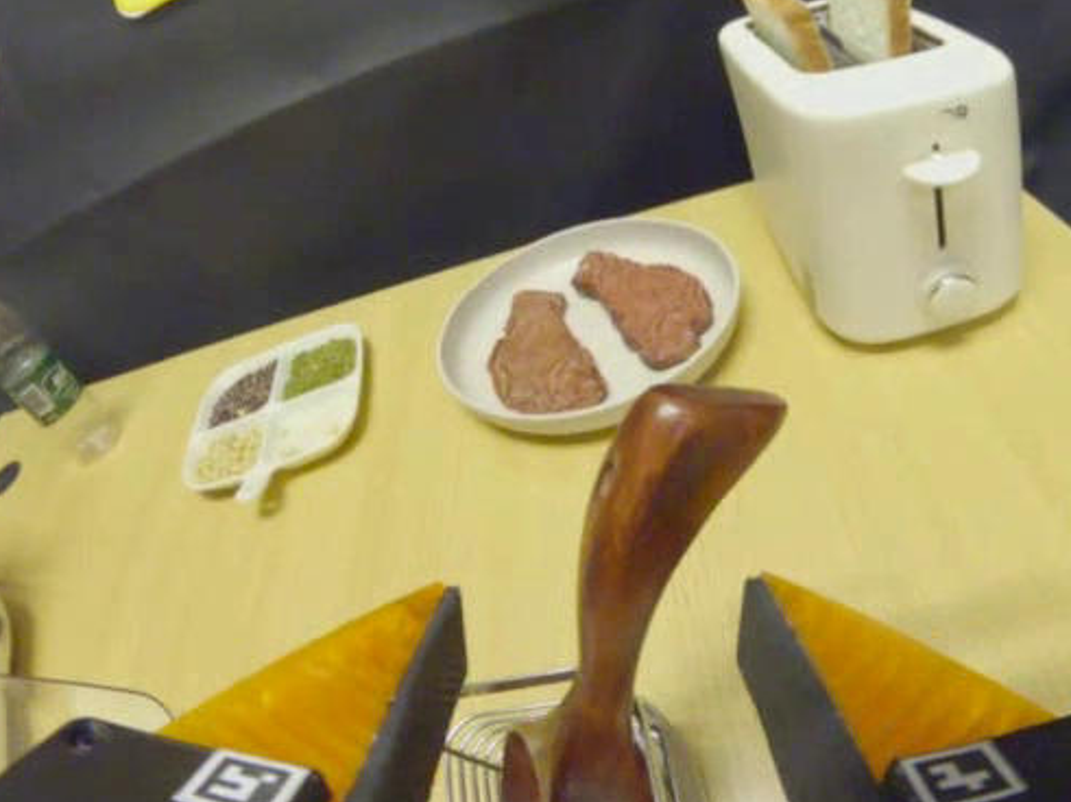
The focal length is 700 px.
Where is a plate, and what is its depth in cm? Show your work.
Pixel: (675, 245)
Edges: (458, 398), (725, 250)
Size in the image = sqrt((725 - 458)^2 + (398 - 250)^2) = 305 px
Actual size ≈ 20.8 cm
Depth = focal length * actual size / size in the image = 700 * 20.8 / 305 = 47.7 cm
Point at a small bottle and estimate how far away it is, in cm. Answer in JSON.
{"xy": [16, 354], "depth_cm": 46.8}
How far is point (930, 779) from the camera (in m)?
0.061
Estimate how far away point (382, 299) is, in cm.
60.4
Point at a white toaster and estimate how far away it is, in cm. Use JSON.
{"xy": [877, 136], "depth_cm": 28.1}
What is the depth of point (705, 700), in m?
0.238
